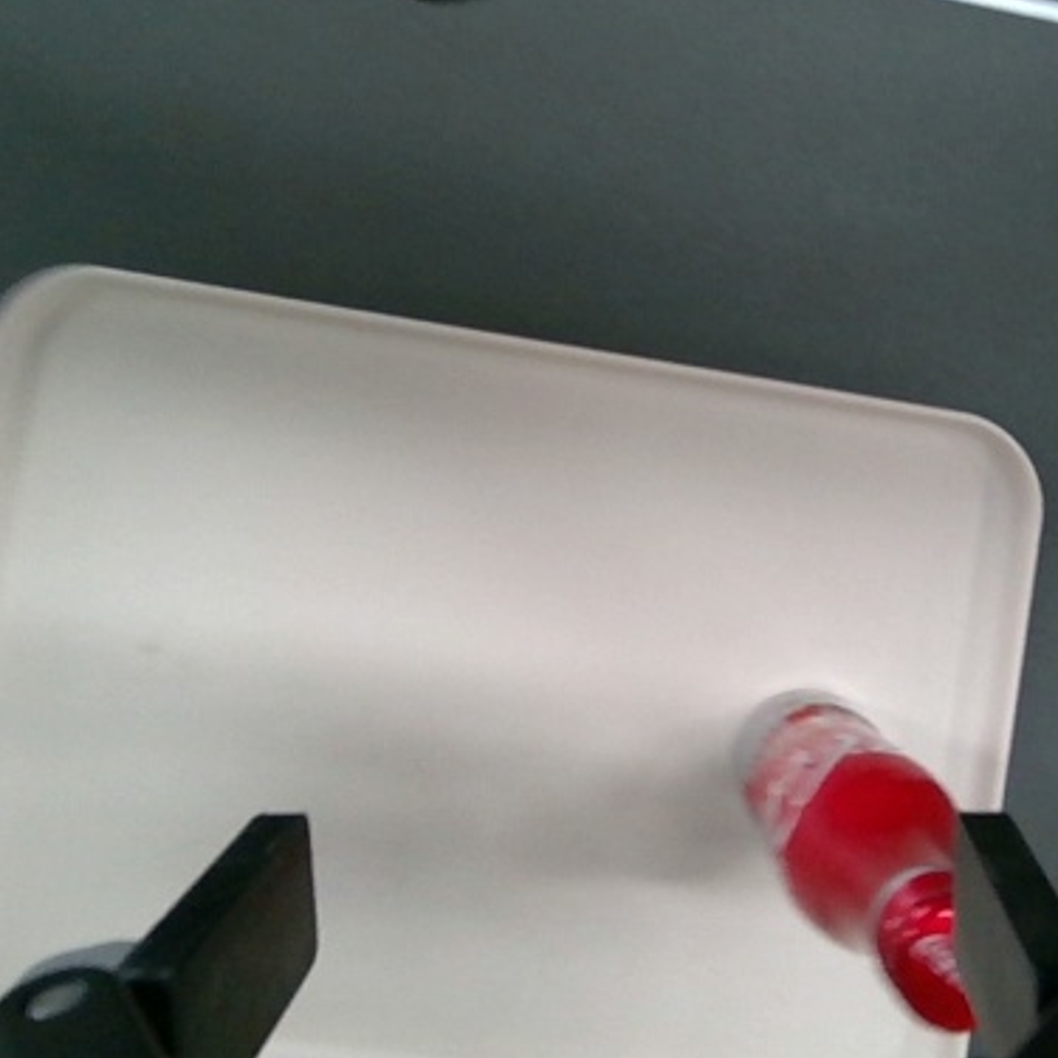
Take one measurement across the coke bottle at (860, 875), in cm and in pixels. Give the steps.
Physical span ≈ 4.7 cm
Endpoints: (815, 925), (941, 788)
Span in the image = sqrt((941 - 815)^2 + (925 - 788)^2) = 186 px
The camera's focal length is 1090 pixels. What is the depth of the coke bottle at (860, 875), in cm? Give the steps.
Distance = focal length * physical span / span in the image = 1090 * 4.7 / 186 = 27.5 cm
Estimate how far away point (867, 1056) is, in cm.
38.9
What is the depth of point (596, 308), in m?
0.396
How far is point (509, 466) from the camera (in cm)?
39.0
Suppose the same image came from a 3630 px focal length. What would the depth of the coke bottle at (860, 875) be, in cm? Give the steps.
Distance = focal length * physical span / span in the image = 3630 * 4.7 / 186 = 91.7 cm
